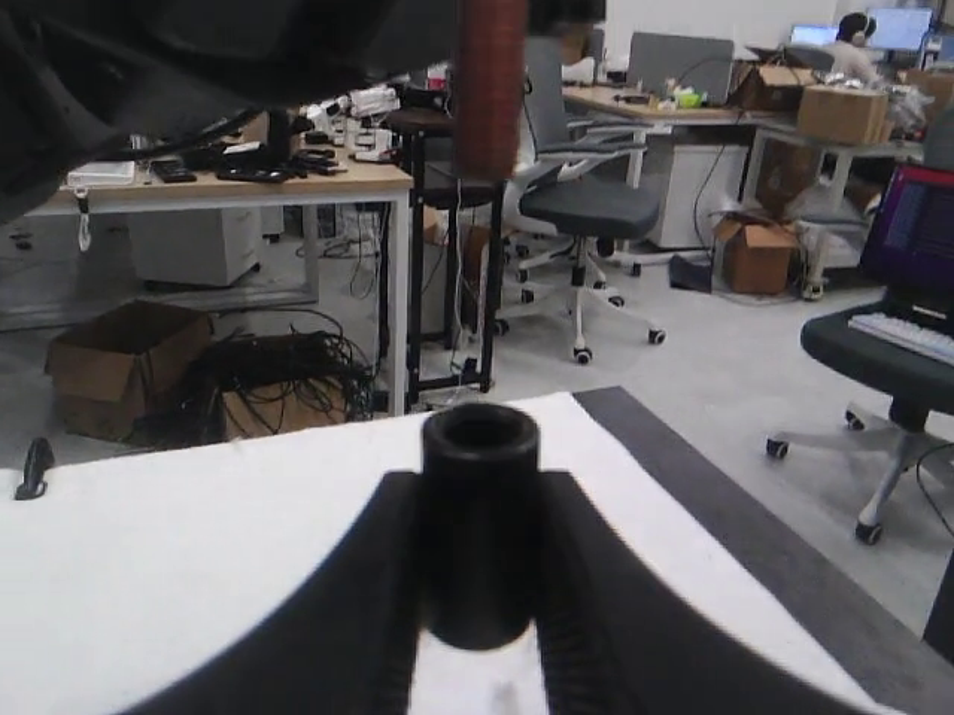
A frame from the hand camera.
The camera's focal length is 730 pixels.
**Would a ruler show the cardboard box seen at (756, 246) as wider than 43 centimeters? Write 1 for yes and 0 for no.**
0

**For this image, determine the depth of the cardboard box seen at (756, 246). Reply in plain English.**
The depth of the cardboard box seen at (756, 246) is 127.9 inches.

